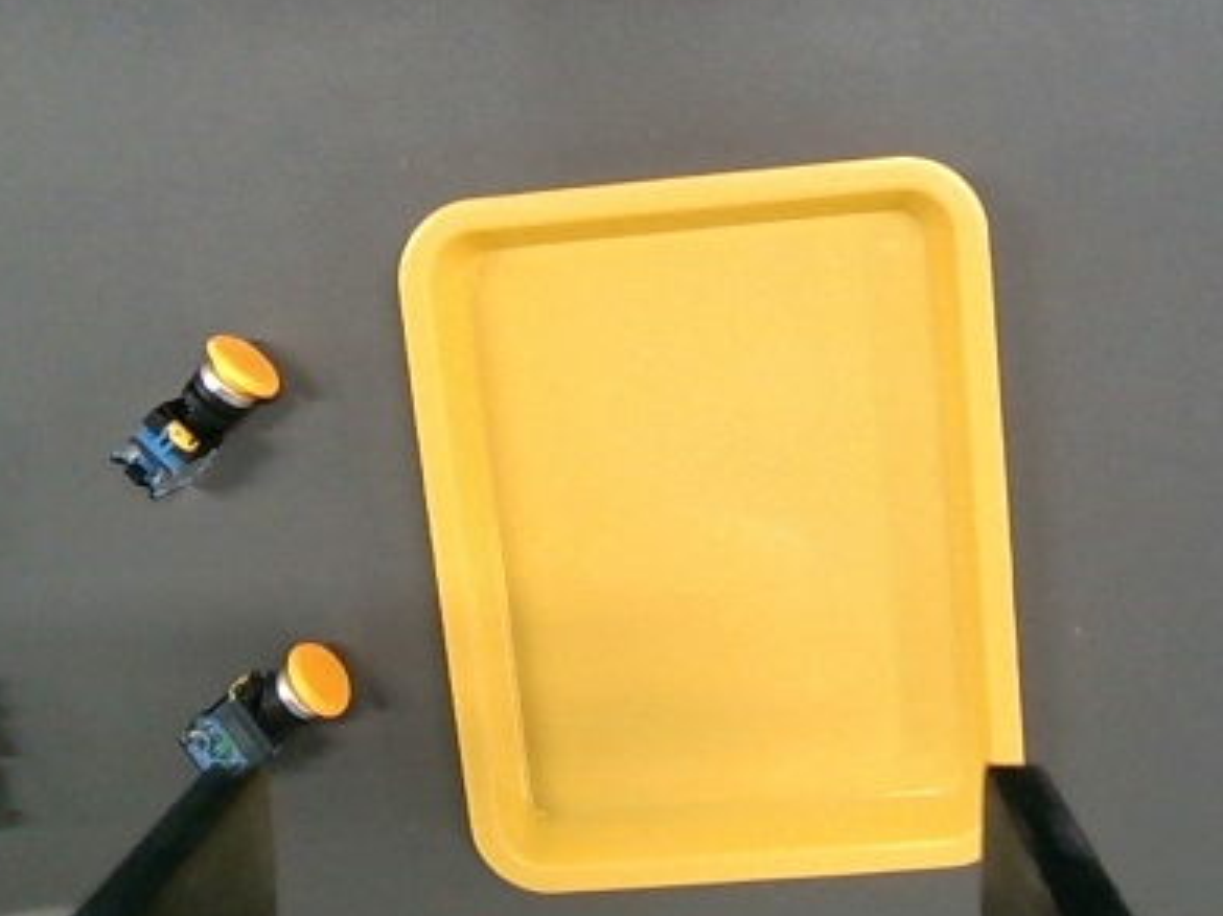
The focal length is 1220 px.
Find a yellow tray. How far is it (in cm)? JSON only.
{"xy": [722, 519], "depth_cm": 58.5}
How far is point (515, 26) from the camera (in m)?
0.563
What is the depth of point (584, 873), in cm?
58.5
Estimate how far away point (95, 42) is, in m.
0.577
